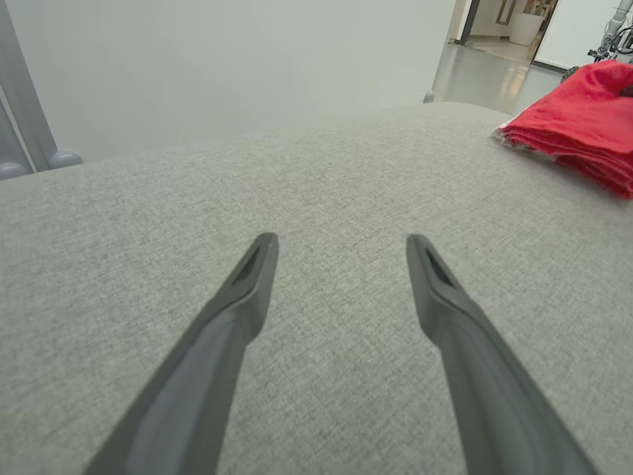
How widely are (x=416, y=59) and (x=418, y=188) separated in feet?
2.593

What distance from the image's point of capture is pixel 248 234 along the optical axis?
0.556 feet

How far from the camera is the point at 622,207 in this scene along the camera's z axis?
24.9 cm

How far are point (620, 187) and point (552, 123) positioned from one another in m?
0.082

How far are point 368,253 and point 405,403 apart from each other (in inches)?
2.94

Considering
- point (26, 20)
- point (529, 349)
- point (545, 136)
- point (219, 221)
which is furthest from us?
point (26, 20)

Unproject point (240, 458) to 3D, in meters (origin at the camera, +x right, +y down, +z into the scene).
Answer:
(-0.022, 0.064, 0.094)

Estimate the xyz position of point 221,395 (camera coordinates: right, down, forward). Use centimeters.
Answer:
(-1.9, 3.2, 6.6)

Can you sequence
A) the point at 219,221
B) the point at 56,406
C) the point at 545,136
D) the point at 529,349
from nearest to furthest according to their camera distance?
1. the point at 56,406
2. the point at 529,349
3. the point at 219,221
4. the point at 545,136

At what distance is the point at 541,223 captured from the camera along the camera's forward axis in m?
0.210

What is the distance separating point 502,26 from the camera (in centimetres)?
381.8

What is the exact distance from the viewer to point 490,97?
229.5 cm

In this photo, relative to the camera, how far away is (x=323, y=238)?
172 millimetres

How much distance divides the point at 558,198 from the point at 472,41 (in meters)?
4.487

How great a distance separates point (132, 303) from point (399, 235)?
13.3cm

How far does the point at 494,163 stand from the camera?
27.9cm

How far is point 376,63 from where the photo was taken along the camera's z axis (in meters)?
0.761

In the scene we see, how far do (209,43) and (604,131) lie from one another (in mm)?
551

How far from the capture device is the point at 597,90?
30.4 cm

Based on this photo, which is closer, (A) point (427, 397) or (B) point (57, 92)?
(A) point (427, 397)

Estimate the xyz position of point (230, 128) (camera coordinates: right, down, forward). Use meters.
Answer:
(-0.167, -0.213, 0.627)

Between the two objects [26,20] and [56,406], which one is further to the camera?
[26,20]

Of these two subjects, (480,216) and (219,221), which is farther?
(480,216)
